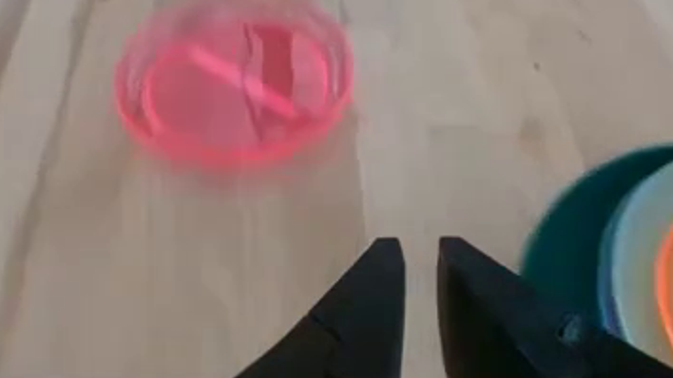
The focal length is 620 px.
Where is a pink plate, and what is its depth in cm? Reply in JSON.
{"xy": [234, 78], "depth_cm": 41.8}
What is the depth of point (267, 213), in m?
0.354
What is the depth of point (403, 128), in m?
0.396
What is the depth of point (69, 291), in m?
0.322
